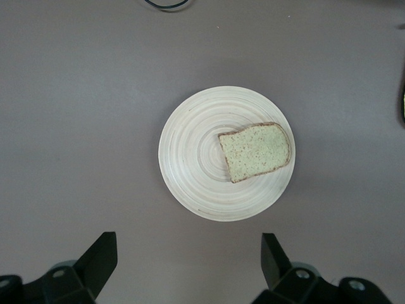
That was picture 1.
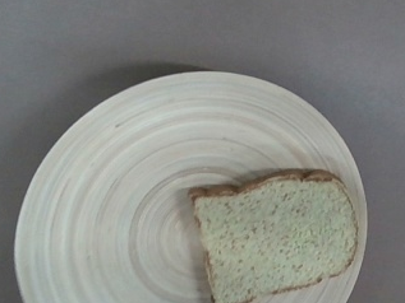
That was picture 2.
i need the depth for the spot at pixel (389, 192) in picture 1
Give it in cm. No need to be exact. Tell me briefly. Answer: Approximately 58 cm.
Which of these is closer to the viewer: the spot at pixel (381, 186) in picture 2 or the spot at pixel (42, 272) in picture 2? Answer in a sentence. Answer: The spot at pixel (42, 272) in picture 2 is closest.
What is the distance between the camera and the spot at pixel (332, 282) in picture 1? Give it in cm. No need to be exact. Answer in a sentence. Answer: I'd estimate 61 cm.
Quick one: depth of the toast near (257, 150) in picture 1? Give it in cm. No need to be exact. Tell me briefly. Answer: 54 cm or so.
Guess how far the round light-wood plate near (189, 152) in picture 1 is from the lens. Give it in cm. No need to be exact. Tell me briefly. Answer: 57 cm from the camera.
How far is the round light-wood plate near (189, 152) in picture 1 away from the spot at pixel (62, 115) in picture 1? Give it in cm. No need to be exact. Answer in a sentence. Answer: I get 31 cm.
